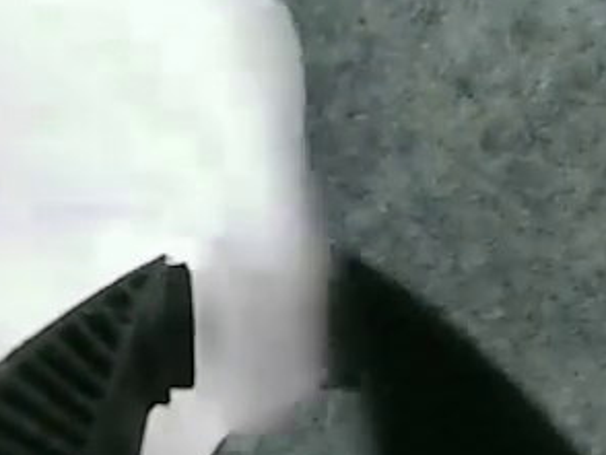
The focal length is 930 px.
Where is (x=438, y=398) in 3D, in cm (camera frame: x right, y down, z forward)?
(1.5, 1.8, 10.5)

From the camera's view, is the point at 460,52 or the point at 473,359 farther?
the point at 460,52

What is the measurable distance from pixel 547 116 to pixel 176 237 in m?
0.059

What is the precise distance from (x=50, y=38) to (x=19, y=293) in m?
0.040

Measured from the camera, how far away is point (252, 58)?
128mm

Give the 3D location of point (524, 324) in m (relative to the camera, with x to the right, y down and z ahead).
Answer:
(0.036, 0.016, 0.157)

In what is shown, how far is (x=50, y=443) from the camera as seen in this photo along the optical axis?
0.095m

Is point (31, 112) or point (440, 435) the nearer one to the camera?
point (440, 435)

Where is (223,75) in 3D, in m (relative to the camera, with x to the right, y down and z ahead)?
(-0.011, -0.021, 0.128)

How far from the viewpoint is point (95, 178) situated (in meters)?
0.136

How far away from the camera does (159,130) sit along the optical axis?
133 millimetres

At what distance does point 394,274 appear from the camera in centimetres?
15.1

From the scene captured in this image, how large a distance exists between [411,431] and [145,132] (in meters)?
0.059

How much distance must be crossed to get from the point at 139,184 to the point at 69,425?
0.047m

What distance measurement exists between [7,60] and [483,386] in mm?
76

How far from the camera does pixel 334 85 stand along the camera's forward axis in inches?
5.35

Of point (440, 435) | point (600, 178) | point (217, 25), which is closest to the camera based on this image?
point (440, 435)

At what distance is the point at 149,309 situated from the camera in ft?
0.391

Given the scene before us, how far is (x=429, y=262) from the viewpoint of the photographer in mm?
150

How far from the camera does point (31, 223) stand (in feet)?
0.452

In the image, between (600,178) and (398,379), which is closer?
(398,379)

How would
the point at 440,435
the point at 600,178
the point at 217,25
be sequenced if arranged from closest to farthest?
the point at 440,435 → the point at 217,25 → the point at 600,178
